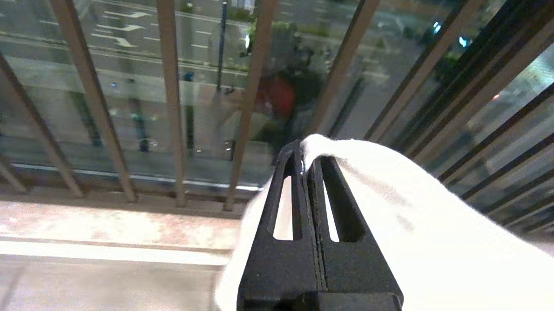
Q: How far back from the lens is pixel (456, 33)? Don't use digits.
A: Forty-nine centimetres
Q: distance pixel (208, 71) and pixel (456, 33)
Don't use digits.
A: Forty-one centimetres
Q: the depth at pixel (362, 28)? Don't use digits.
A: Forty-eight centimetres
